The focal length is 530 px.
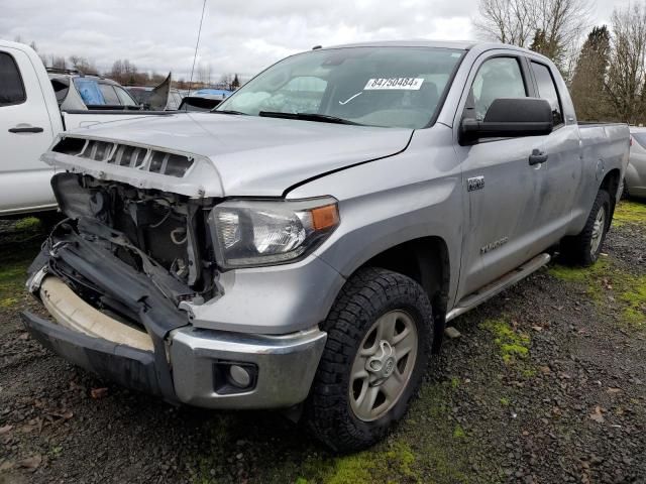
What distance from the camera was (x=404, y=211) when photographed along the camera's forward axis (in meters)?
2.23

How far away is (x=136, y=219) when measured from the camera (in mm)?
2242

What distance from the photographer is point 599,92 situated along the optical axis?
27797 millimetres

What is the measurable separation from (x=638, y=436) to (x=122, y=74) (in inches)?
806

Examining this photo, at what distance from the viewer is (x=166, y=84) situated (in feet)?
26.3

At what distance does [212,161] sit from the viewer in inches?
72.7

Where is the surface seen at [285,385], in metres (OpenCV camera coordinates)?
(-0.13, 0.51, 1.87)

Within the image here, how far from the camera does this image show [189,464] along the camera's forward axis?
2242 millimetres

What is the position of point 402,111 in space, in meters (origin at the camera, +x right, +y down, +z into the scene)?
(0.41, -0.68, 2.76)

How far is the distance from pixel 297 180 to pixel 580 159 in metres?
3.01

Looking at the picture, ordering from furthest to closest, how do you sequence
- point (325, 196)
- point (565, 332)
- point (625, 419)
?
point (565, 332), point (625, 419), point (325, 196)

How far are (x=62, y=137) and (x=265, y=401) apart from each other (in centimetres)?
163

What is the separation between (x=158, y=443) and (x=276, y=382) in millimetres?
864

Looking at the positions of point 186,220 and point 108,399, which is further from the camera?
point 108,399

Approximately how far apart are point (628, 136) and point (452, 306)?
3556 mm

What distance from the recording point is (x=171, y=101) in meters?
14.4

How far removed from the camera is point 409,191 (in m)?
2.29

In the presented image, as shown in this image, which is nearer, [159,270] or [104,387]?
[159,270]

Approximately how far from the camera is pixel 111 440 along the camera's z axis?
7.78ft

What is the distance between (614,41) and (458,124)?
30961 millimetres

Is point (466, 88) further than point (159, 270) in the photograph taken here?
Yes

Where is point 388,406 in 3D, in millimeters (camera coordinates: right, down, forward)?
(298, 756, 2430)

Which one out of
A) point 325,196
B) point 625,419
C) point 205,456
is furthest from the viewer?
point 625,419
